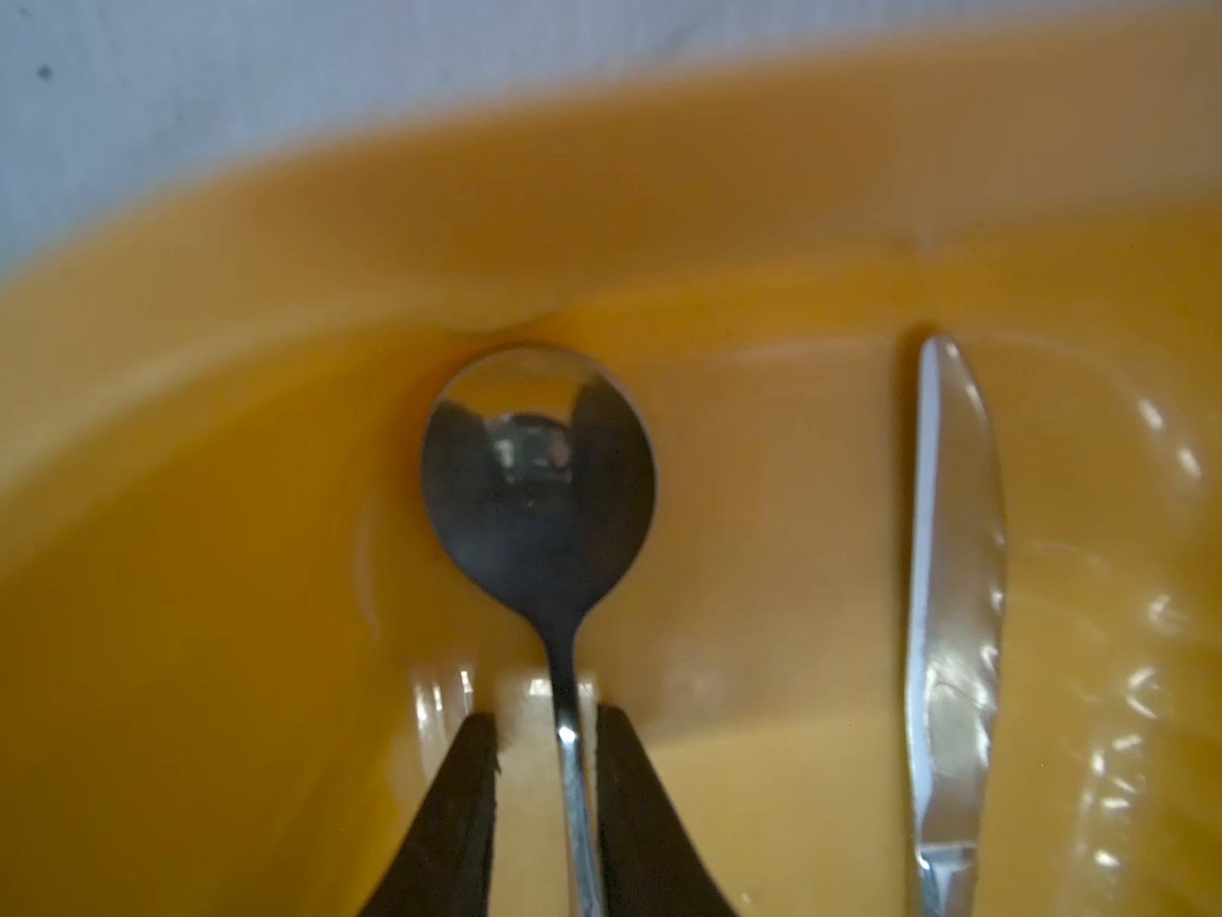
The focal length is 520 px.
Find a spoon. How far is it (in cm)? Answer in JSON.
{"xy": [538, 476], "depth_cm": 7.8}
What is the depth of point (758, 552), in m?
0.084
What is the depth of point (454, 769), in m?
0.077
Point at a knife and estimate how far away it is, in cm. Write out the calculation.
Pixel: (958, 604)
Edge pixels: (906, 624), (1001, 628)
Apparent span = sqrt((1001 - 906)^2 + (628 - 624)^2) = 95 px
Physical span ≈ 1.6 cm
Depth = focal length * physical span / apparent span = 520 * 1.6 / 95 = 8.8 cm
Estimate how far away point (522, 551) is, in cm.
8.1
